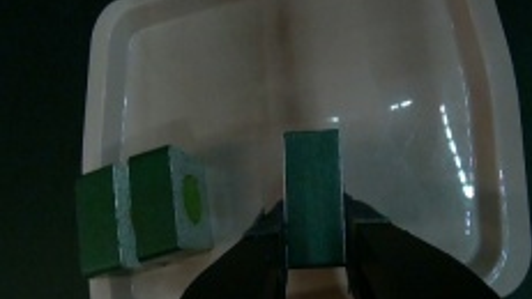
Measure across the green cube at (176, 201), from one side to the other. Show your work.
True size ≈ 3.6 cm
Edge pixels: (133, 207), (206, 198)
Size in the image = √((206 - 133)² + (207 - 198)²) = 74 px
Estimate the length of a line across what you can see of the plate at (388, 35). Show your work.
True size ≈ 22.9 cm
Edge pixels: (83, 157), (517, 95)
Size in the image = √((517 - 83)² + (157 - 95)²) = 438 px
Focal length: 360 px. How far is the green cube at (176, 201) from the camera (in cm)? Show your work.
Distance = focal length · true size / size in the image = 360 · 3.6 / 74 = 17.5 cm
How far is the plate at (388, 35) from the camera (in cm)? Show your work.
Distance = focal length · true size / size in the image = 360 · 22.9 / 438 = 18.8 cm
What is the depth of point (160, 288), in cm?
19.7
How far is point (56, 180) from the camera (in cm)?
22.1
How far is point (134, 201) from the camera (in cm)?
16.8
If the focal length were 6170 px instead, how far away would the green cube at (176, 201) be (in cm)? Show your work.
Distance = focal length · true size / size in the image = 6170 · 3.6 / 74 = 300.2 cm
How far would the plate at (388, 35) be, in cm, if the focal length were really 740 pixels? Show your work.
Distance = focal length · true size / size in the image = 740 · 22.9 / 438 = 38.7 cm
